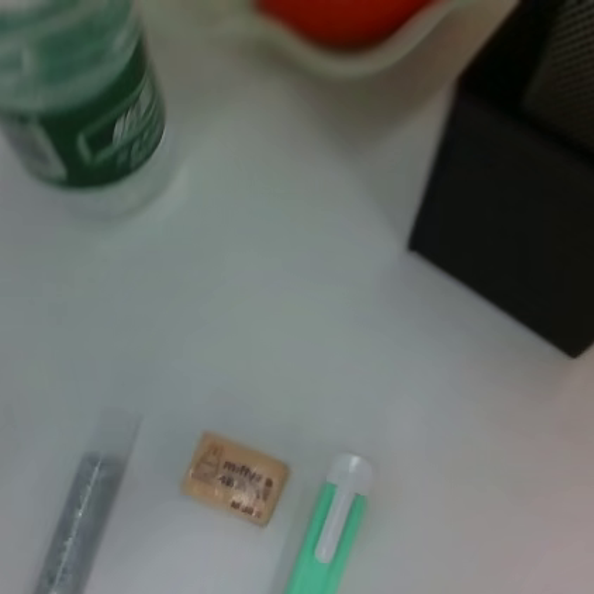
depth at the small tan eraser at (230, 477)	28.2 cm
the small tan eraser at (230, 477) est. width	2.2 cm
